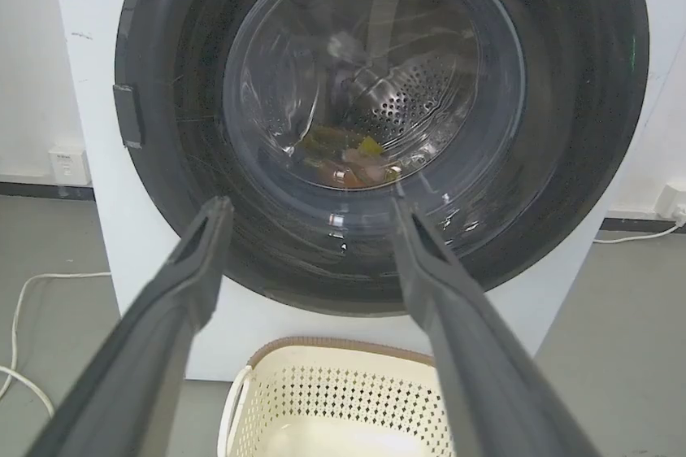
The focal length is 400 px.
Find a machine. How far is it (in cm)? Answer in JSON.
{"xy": [340, 54], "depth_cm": 42.2}
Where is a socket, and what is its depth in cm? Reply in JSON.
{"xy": [683, 193], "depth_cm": 104.3}
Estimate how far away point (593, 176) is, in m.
0.39
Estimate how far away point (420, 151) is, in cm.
46.8
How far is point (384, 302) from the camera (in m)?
0.47
